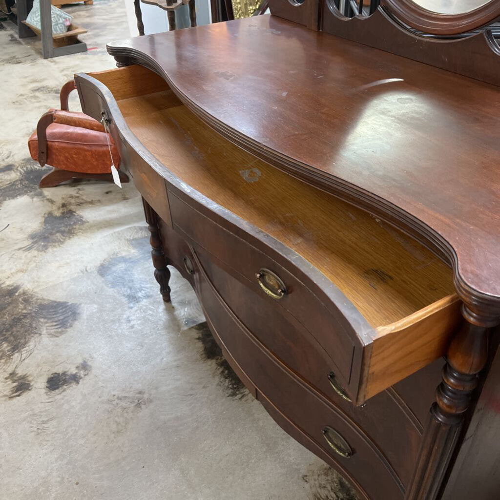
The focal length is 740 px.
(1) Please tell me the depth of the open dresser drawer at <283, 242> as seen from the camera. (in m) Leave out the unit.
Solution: 1.59
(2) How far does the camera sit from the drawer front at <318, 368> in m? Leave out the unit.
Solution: 1.67
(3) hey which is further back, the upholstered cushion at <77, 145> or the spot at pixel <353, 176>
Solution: upholstered cushion at <77, 145>
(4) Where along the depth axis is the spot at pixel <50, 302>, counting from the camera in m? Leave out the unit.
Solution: 2.75
